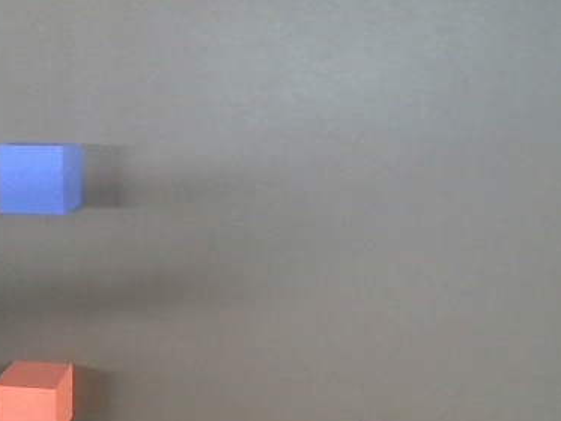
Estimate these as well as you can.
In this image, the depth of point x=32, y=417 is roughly 524 millimeters.
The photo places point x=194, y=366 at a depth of 595 millimeters.
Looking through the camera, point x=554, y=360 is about 622 millimeters away.
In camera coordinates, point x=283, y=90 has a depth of 552 millimeters.
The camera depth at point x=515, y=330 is 613 millimeters.
